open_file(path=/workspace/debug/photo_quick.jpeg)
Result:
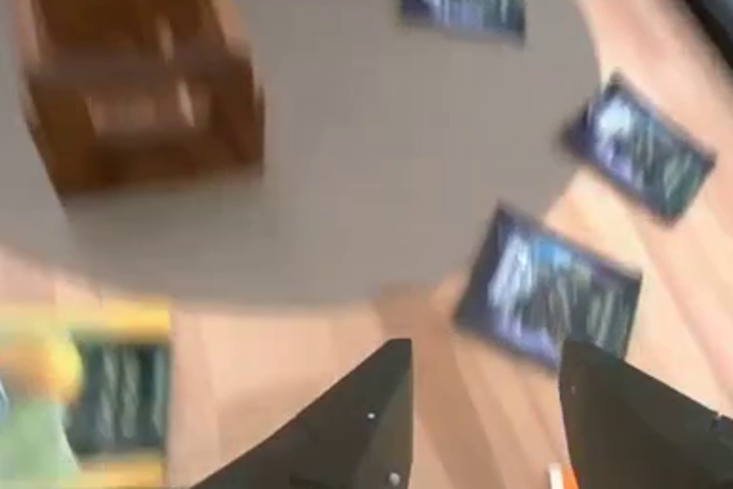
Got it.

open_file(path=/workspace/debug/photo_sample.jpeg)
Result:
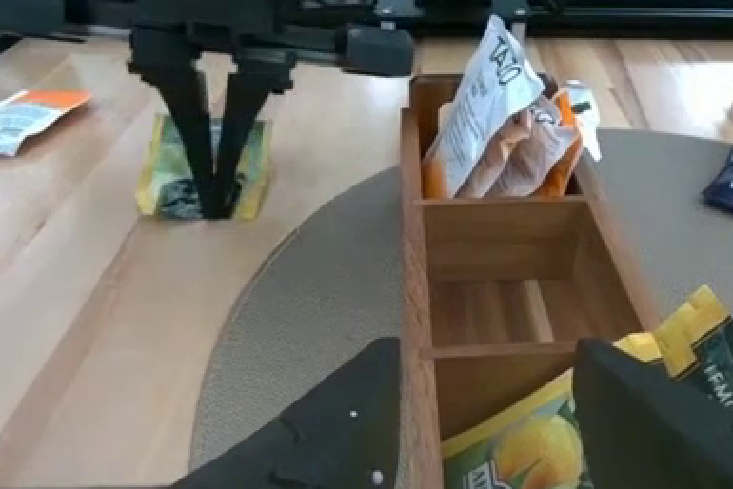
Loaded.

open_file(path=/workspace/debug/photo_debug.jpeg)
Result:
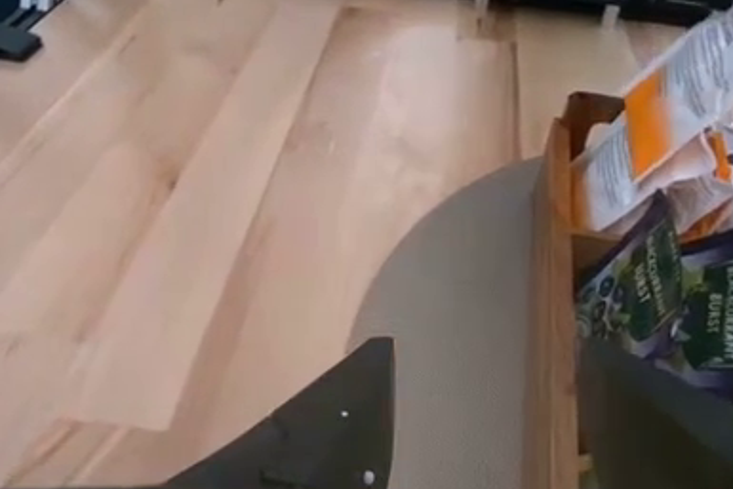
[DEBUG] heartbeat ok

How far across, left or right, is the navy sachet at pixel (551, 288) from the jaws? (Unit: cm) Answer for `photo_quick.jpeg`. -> 3.9 right
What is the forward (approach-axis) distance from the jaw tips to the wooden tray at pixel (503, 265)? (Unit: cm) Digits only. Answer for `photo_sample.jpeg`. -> 14.3
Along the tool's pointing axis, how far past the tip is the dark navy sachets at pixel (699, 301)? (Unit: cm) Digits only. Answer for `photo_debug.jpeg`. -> 10.5
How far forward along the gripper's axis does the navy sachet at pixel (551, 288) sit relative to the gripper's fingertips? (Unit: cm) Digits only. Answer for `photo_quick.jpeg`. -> 15.4
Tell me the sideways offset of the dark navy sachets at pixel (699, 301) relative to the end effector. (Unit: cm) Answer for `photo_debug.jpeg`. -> 8.3 right
